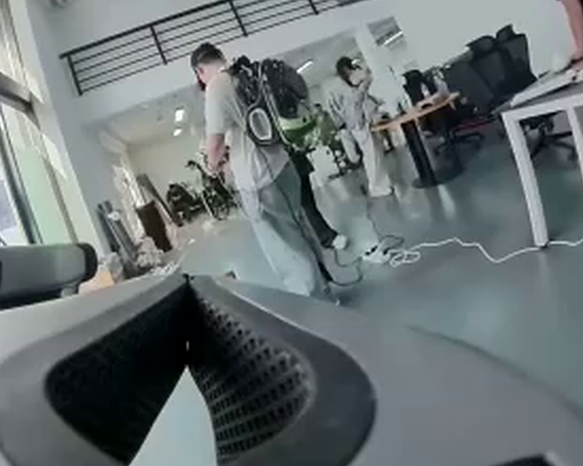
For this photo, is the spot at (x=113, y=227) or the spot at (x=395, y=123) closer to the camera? The spot at (x=395, y=123).
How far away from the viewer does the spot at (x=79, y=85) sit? Approximately 3.88 metres.
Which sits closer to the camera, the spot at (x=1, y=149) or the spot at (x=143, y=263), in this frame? The spot at (x=1, y=149).
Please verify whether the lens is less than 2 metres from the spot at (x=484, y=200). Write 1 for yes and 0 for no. 0
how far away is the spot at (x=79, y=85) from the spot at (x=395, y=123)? Approximately 4.54 metres.
